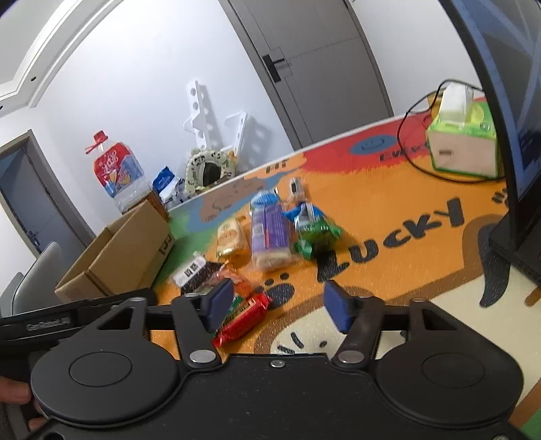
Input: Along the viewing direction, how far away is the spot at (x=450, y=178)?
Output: About 10.2 inches.
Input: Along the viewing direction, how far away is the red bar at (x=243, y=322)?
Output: About 8.4 inches.
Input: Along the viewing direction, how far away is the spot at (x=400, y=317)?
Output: About 3.2 inches.
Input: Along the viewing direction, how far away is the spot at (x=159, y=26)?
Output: About 55.2 inches.
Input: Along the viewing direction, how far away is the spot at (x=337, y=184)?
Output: About 14.8 inches.
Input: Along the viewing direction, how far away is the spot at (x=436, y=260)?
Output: About 7.5 inches.
